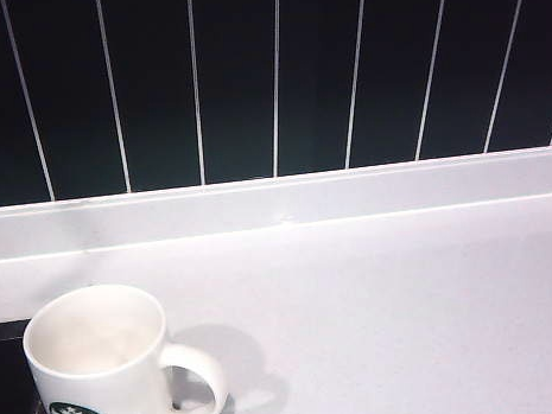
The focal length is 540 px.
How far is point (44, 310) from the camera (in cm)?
34.8
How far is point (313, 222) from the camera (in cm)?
58.9
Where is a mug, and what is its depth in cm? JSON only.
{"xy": [100, 352], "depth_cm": 37.5}
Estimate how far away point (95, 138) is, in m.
0.522
